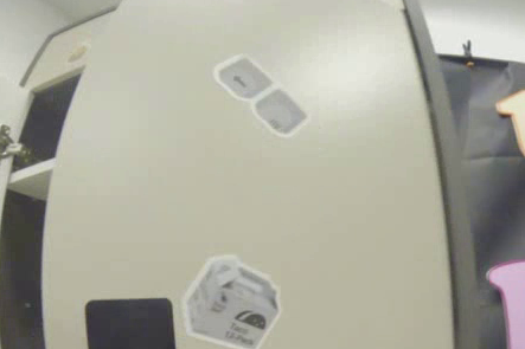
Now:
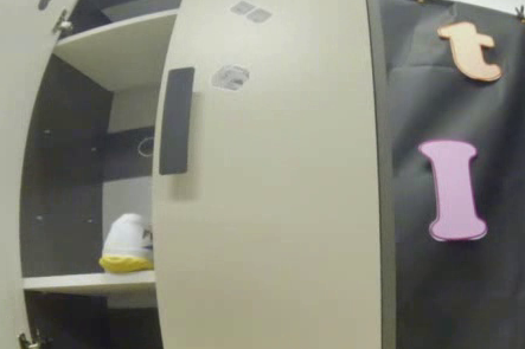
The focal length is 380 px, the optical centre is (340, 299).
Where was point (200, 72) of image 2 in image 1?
[178, 295]
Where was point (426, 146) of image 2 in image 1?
[495, 272]
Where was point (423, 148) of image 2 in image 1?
[492, 275]
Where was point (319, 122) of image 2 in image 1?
out of view
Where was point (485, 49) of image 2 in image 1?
out of view
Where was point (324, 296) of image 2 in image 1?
out of view
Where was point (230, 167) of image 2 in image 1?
out of view
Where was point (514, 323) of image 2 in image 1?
out of view
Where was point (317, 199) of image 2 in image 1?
out of view
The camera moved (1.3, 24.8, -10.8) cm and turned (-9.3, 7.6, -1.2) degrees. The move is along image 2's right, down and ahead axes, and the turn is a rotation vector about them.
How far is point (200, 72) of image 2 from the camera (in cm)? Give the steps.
Match in image 1: (178, 295)
Lens distortion: too large to triangulate
Depth ≈ 33.9 cm
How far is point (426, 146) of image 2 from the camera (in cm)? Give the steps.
Match in image 1: (495, 272)
Lens distortion: too large to triangulate
Depth ≈ 86.9 cm
